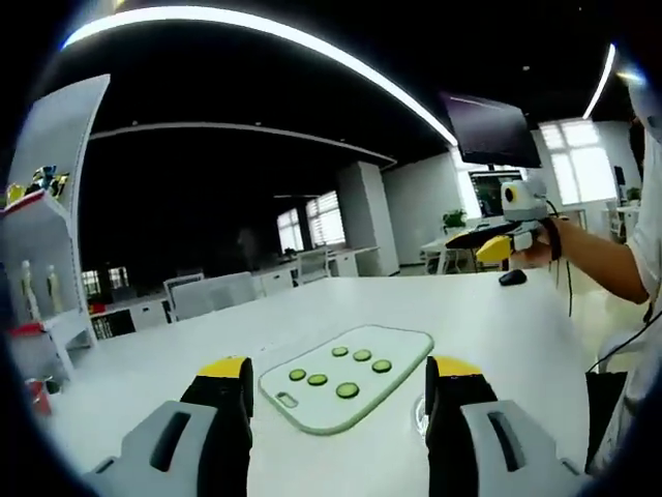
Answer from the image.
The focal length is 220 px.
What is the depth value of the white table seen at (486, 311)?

Its depth is about 0.394 meters.

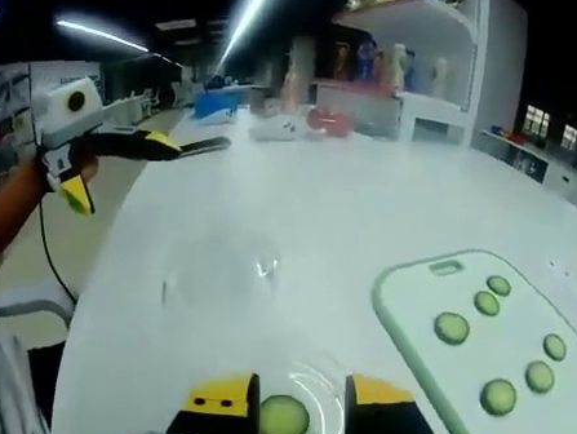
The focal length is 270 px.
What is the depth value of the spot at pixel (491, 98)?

Its depth is about 2.077 meters.

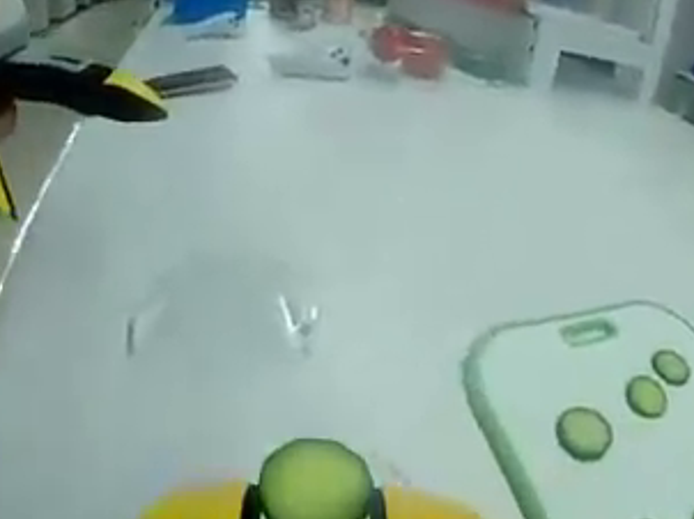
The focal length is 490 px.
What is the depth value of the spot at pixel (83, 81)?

Its depth is about 0.252 meters.

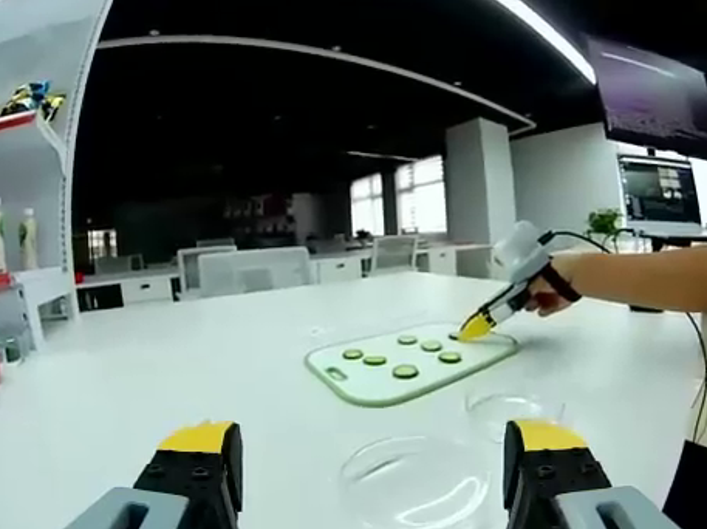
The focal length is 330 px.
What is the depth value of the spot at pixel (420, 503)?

Its depth is about 0.172 meters.

